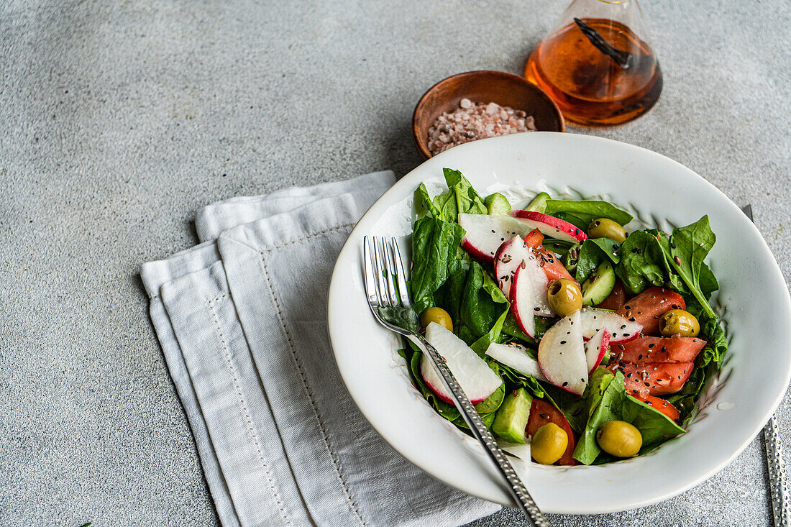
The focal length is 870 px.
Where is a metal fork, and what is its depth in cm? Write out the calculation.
Pixel: (403, 314)
Edges: (363, 241), (541, 525)
Span in pixels = sqrt((541 - 363)^2 + (525 - 241)^2) = 335 px
Physical span: about 18.0 cm
Depth = focal length * physical span / span in pixels = 870 * 18.0 / 335 = 46.7 cm
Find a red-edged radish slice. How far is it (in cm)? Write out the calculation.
Pixel: (564, 355)
Edges: (561, 318), (567, 391)
Span in pixels = sqrt((567 - 561)^2 + (391 - 318)^2) = 73 px
Physical span: about 3.8 cm
Depth = focal length * physical span / span in pixels = 870 * 3.8 / 73 = 45.3 cm
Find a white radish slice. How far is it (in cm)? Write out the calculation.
Pixel: (529, 294)
Edges: (528, 336), (531, 254)
Span in pixels = sqrt((531 - 528)^2 + (336 - 254)^2) = 82 px
Physical span: about 4.4 cm
Depth = focal length * physical span / span in pixels = 870 * 4.4 / 82 = 46.7 cm
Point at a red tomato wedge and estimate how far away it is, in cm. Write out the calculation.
Pixel: (659, 350)
Edges: (612, 351), (705, 345)
Span in pixels = sqrt((705 - 612)^2 + (351 - 345)^2) = 93 px
Physical span: about 4.9 cm
Depth = focal length * physical span / span in pixels = 870 * 4.9 / 93 = 45.8 cm
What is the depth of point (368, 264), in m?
0.469
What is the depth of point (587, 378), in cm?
44.7
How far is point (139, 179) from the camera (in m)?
0.606
